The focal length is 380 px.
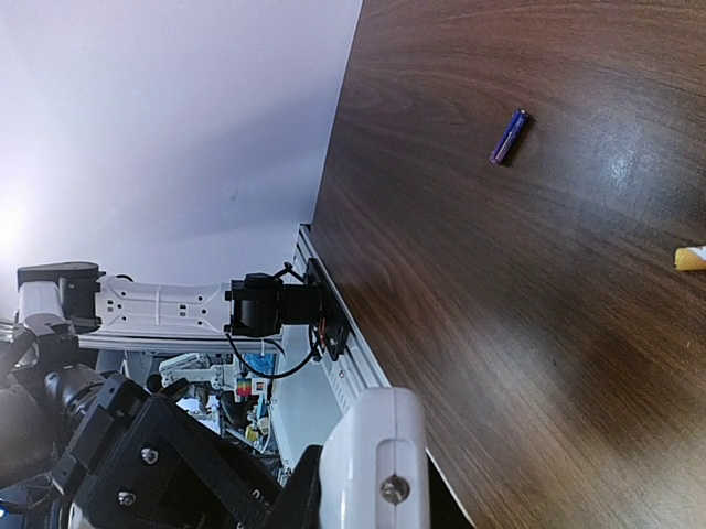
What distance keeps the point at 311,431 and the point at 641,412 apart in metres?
0.58

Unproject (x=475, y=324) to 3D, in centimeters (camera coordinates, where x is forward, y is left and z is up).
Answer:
(27.1, -8.9, -4.7)

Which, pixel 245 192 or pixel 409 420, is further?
pixel 245 192

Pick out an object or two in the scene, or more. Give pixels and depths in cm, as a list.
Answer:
- purple battery (510, 136): 23.3 cm

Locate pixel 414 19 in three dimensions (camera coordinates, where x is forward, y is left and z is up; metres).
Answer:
(0.365, -0.064, 0.279)

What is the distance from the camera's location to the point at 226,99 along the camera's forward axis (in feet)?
1.88

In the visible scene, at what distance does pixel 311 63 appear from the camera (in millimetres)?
588

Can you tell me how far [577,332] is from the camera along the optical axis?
0.617 ft

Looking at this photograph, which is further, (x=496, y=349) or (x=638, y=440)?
(x=496, y=349)

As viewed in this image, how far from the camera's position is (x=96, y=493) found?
0.324ft

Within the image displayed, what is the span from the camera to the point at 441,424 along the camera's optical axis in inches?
11.82

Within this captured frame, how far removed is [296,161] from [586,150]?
55.6 centimetres

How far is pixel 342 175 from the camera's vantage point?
0.55 metres

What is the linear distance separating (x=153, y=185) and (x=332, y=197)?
0.33m

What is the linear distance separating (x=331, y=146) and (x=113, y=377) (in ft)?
1.74

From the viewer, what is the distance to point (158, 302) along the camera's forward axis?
44.5 centimetres

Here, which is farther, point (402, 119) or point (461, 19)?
point (402, 119)

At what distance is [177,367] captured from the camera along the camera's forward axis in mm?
1304
